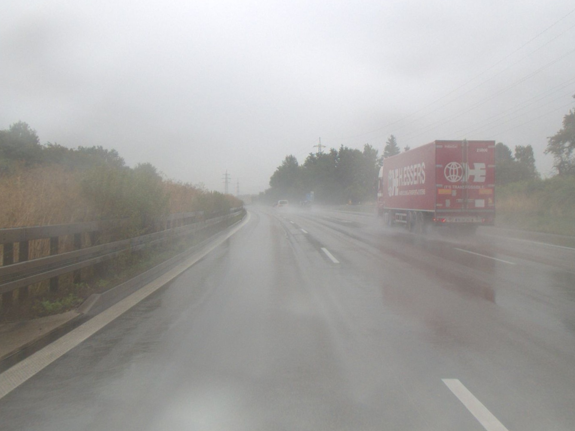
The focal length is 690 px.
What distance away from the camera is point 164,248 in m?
18.4

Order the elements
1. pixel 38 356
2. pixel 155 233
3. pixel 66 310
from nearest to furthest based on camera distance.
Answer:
pixel 38 356 → pixel 66 310 → pixel 155 233

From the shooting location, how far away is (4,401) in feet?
17.8

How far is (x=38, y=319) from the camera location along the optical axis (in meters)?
9.25

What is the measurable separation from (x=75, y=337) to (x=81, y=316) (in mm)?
1788

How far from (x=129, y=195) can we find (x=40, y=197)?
4.70m

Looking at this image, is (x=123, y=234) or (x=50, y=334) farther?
(x=123, y=234)

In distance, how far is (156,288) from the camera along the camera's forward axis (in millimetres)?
12523

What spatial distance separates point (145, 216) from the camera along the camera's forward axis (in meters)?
15.3

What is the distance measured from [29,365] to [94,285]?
19.5ft

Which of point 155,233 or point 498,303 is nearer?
point 155,233

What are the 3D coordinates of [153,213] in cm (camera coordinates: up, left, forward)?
(5, 322, 1675)

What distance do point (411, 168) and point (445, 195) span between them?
5.69 feet

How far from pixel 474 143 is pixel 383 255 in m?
5.79

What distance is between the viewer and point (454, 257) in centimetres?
2862

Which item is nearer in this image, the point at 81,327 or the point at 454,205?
the point at 81,327

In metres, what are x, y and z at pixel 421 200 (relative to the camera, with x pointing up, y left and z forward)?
(0.62, -5.60, 28.87)

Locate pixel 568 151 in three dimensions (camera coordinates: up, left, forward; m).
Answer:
(2.28, -10.58, 26.01)

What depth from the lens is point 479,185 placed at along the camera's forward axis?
28513 millimetres

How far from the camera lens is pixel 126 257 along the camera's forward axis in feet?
46.2

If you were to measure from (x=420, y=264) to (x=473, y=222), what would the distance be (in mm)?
2697

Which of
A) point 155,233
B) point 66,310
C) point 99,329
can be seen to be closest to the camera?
point 99,329

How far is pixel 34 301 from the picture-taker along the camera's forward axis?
33.2ft
